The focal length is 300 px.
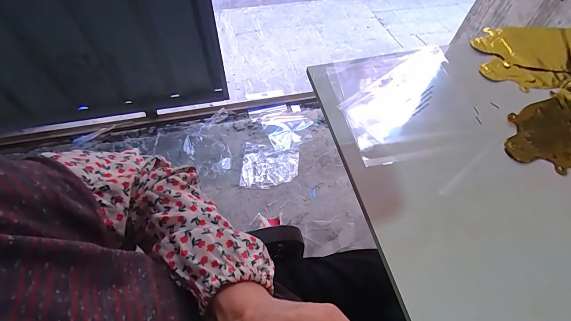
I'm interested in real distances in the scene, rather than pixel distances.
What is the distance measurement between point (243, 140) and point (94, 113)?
68.8 centimetres

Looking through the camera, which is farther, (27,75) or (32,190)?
(27,75)

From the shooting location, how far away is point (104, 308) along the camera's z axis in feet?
0.67

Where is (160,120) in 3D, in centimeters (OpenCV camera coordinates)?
(-61.9, -19.7, 146.9)

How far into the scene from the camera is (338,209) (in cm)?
125.1

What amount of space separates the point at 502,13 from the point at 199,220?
1.43 m

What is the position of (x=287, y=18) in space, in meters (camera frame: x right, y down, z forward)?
(0.018, -1.256, 2.637)

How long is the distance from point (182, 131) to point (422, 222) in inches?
52.19

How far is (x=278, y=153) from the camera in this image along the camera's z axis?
4.654 ft

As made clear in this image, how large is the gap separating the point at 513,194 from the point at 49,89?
5.024 ft

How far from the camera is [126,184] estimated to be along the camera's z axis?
0.916ft

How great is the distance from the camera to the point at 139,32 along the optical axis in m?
1.01

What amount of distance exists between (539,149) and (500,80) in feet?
0.47

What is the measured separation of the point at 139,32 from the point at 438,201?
3.474 feet

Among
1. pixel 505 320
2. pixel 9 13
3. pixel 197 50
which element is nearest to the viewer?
pixel 505 320

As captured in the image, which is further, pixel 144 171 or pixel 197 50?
pixel 197 50

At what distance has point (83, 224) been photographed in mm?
232

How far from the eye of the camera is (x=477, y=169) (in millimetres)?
405

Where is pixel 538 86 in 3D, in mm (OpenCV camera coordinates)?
(418, -122, 491)

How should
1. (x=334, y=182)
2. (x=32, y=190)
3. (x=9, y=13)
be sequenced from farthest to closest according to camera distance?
1. (x=334, y=182)
2. (x=9, y=13)
3. (x=32, y=190)

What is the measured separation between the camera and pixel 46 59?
3.595ft

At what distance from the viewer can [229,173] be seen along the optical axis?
4.340ft

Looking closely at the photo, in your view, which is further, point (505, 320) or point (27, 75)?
point (27, 75)
